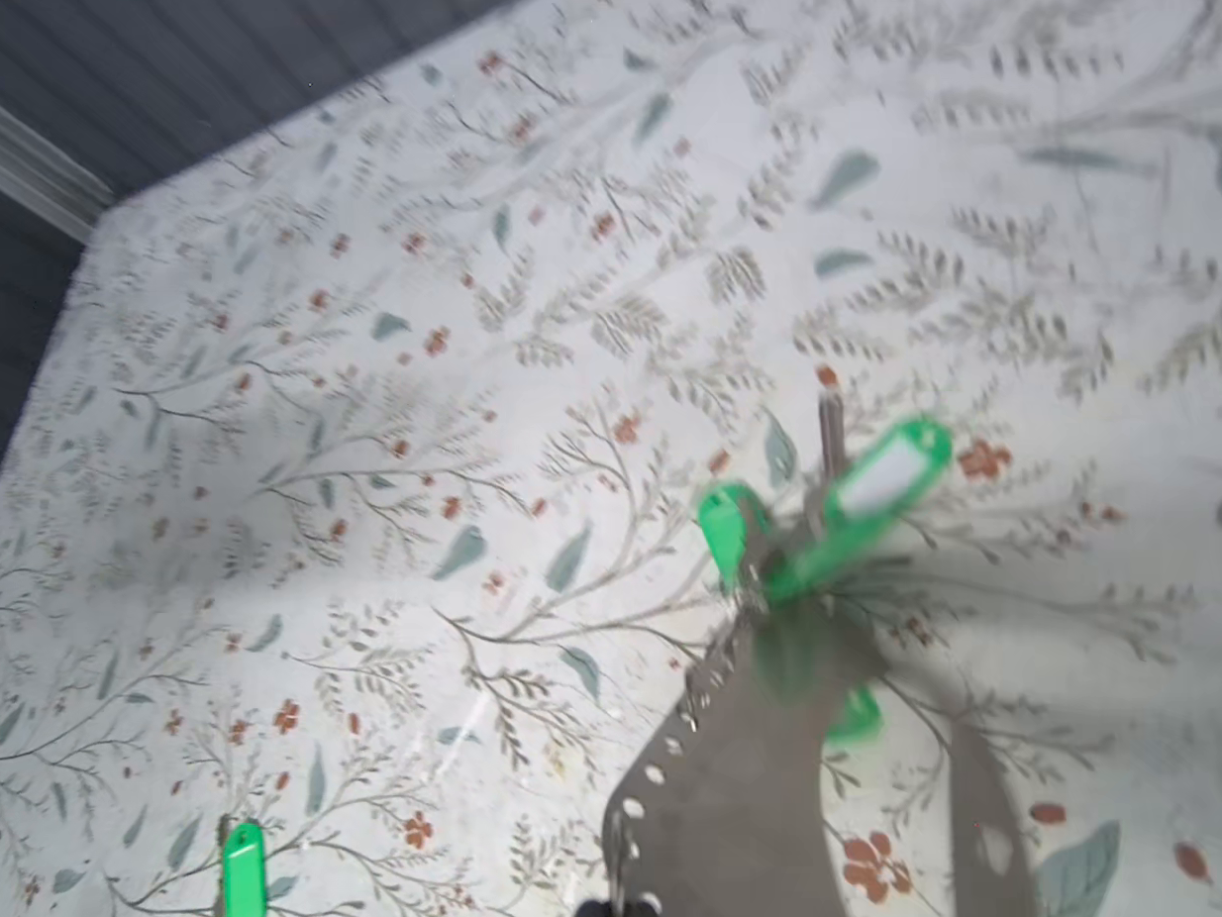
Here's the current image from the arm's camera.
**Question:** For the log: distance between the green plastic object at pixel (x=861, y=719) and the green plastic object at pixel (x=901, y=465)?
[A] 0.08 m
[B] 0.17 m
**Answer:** [A]

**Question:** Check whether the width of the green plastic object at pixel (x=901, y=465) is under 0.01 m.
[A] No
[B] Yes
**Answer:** [A]

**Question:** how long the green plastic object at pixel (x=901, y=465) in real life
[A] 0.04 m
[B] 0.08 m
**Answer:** [B]

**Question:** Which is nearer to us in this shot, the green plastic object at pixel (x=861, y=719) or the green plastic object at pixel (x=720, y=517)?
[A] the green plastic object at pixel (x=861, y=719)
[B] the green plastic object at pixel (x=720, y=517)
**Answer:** [A]

